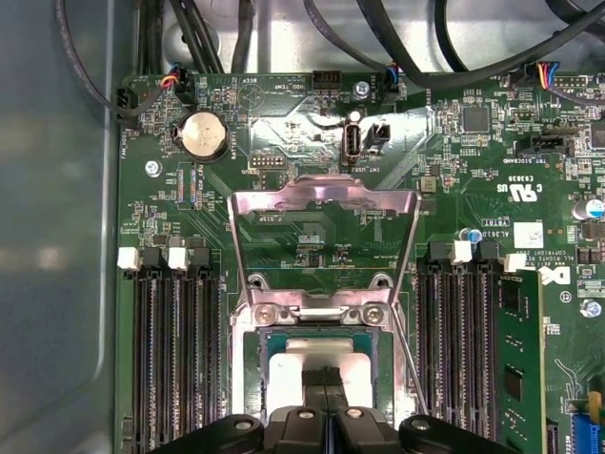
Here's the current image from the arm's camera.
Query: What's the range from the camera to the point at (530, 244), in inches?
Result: 6.6 in.
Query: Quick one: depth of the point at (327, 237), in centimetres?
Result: 16.9 cm.
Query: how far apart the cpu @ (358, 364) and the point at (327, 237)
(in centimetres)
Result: 5.5 cm.
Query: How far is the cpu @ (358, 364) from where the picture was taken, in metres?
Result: 0.158 m.
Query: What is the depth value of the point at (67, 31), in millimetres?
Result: 132 mm.
